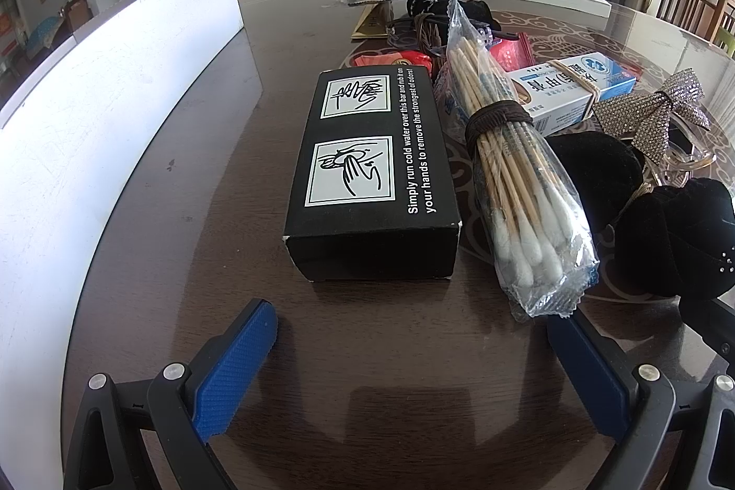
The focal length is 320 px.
Determine whether the black box is wider than 2.7 cm.
yes
Which one is closer up, the black box or the blue-and-white carton?
The black box, I think.
Distance of the blue-and-white carton at (x=573, y=89) relative to the black box at (x=374, y=173)?
Just about 13.1 cm.
